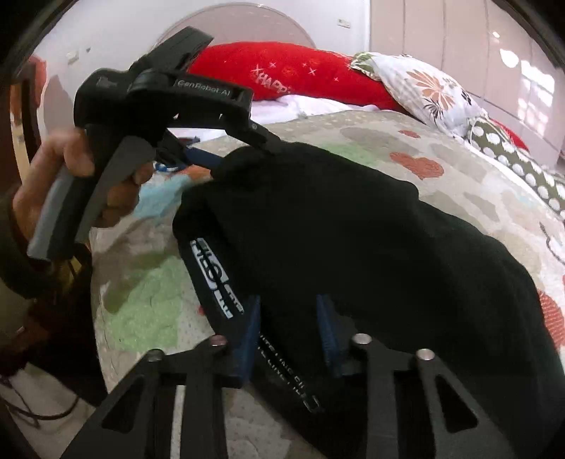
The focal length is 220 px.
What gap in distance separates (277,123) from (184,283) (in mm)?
374

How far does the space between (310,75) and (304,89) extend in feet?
0.184

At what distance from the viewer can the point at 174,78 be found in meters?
0.090

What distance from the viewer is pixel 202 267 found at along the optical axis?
0.139m

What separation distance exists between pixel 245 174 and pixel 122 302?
15.0 centimetres

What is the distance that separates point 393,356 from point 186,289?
0.134 metres

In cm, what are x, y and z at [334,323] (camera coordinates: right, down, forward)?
(2.0, 3.4, 8.6)

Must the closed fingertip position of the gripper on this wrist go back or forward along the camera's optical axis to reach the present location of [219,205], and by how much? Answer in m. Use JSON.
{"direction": "forward", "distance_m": 0.032}

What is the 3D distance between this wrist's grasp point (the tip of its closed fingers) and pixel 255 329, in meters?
0.041

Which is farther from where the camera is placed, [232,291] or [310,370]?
[232,291]

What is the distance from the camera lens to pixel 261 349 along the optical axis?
103 mm

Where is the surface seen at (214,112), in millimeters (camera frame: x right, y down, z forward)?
(-48, -85, 117)

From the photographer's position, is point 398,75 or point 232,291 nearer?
point 232,291

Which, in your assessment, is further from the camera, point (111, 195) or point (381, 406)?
point (111, 195)

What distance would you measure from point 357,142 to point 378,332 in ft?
1.041

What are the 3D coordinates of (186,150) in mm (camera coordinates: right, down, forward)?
(-106, -97, 195)

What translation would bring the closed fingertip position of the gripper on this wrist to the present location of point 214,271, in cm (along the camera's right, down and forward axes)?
(-5.0, -1.8, 0.7)

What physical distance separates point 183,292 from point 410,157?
35.9 cm

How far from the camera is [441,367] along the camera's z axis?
5.1 centimetres

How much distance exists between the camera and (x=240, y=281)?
0.131 metres

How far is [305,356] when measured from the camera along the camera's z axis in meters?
0.094

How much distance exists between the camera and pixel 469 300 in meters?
0.095

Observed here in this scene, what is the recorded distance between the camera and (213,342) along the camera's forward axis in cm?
7.1

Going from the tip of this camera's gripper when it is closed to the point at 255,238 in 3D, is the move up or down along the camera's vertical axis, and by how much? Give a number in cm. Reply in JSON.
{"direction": "up", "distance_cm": 4.0}

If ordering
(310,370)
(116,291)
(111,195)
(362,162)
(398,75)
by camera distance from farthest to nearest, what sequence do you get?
(398,75) → (362,162) → (116,291) → (111,195) → (310,370)

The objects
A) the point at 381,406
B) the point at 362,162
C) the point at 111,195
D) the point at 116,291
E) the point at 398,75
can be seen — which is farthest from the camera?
the point at 398,75

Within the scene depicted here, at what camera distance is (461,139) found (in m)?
0.420
